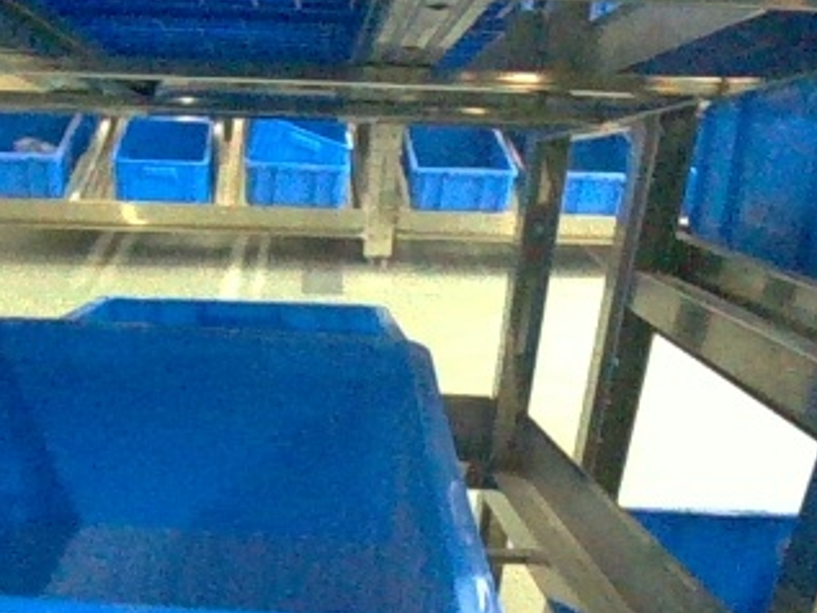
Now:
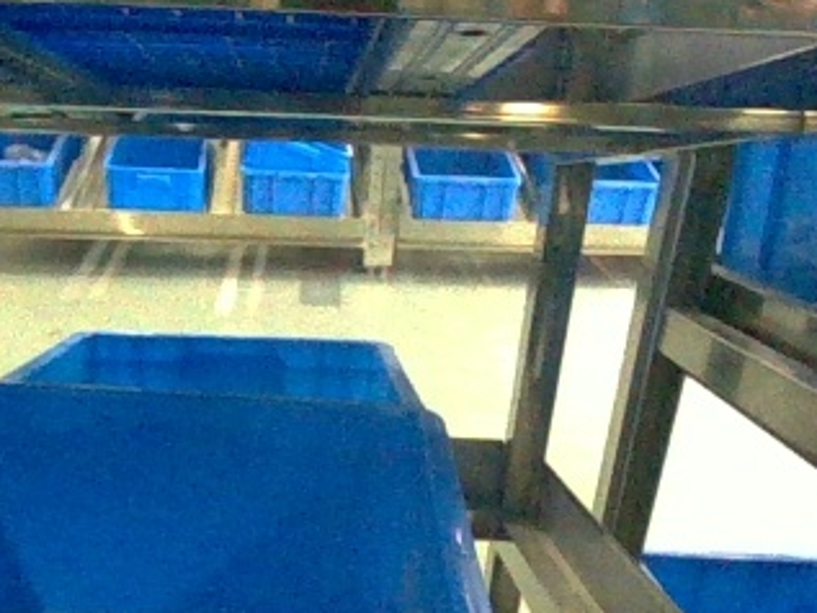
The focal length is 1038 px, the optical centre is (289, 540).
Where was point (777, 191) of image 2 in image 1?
[737, 165]
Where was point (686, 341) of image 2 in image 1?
[655, 299]
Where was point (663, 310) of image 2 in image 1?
[633, 272]
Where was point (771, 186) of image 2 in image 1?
[732, 161]
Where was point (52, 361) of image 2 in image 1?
[81, 318]
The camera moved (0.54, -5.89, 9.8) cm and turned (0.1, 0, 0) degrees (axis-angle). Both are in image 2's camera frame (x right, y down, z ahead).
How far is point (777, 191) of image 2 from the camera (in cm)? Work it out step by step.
In image 1: (737, 165)
Lens distortion: small
Without the rotation = (737, 165) rotated by (-0.1, 0, 0) degrees = (737, 167)
Parallax in x = 737 - 777 = -40 px
Pixels from centre = 737 - 289 = 448 px
Depth = (focal length * move right - pixels from centre * move ahead) / parallax = (1038 * 0.54 - 448 * 9.8) / (-40) = (560.52 - 4390.4) / (-40) = -3829.88 / (-40) = 95.7 cm
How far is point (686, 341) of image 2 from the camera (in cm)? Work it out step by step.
In image 1: (655, 299)
Lens distortion: small
Without the rotation = (655, 299) rotated by (-0.1, 0, 0) degrees = (655, 301)
Parallax in y = 301 - 341 = -40 px
Pixels from centre = 301 - 540 = -239 px
Depth = (focal length * move down - pixels from centre * move ahead) / parallax = (1038 * (-5.89) - (-239) * 9.8) / (-40) = (-6113.82 - (-2342.2)) / (-40) = -3771.62 / (-40) = 94.3 cm
